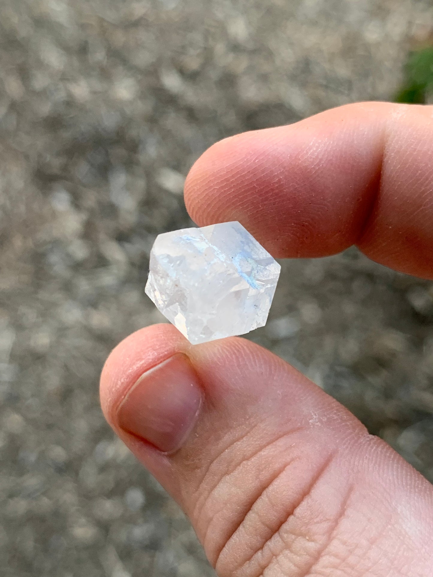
Query: Need depth of the quartz crystal at pixel x=212, y=281 from the camera.
Result: 10.2 cm
Query: Can you measure the quartz crystal at pixel x=212, y=281 to the point at x=262, y=290?
Result: 0.7 cm
Query: what depth is the point at x=232, y=308 at
Result: 10.4 cm
Query: Which is nearer to us in this shot, the point at x=262, y=290 or the point at x=338, y=124?
Result: the point at x=262, y=290
Query: Can you estimate how far the point at x=338, y=124 is from the point at x=232, y=308?
Result: 4.3 cm
Query: Compute the depth of the point at x=350, y=472 in camera coordinates.
Result: 11.0 cm
